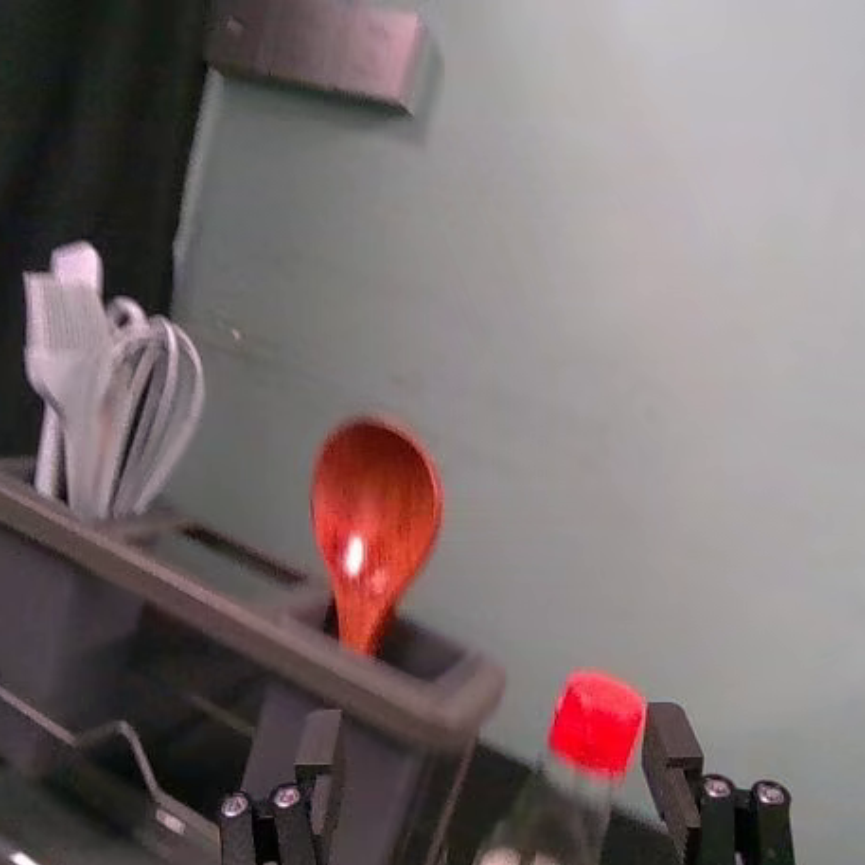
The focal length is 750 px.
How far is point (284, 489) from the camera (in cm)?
92.4
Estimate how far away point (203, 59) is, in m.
0.867
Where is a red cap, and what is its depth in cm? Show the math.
Pixel: (602, 710)
Opposite edges: (580, 765), (614, 679)
Span in the image = sqrt((614 - 580)^2 + (765 - 679)^2) = 92 px
Actual span: about 3.2 cm
Depth = focal length * actual span / span in the image = 750 * 3.2 / 92 = 26.1 cm
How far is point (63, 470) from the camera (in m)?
0.318
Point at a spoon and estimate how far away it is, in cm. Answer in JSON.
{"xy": [375, 487], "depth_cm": 29.4}
